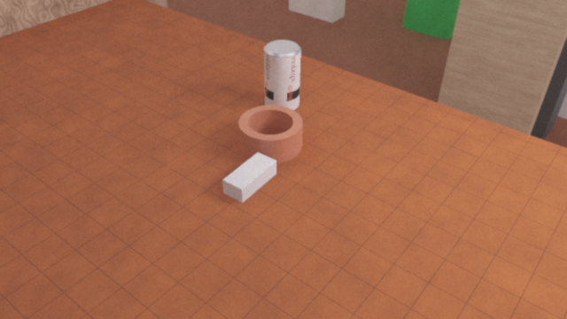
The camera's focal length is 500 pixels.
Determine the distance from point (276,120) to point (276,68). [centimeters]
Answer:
9.2
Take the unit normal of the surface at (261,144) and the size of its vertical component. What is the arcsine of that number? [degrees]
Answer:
0
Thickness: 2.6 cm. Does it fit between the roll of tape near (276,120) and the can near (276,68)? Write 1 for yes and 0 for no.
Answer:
1
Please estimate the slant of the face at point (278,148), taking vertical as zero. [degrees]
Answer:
0
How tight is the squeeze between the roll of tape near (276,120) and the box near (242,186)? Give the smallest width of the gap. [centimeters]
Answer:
0.7
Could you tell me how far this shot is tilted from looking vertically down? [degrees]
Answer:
52
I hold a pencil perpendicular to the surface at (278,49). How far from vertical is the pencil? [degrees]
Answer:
1
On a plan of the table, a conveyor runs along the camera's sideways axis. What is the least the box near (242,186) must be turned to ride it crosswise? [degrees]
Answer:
35
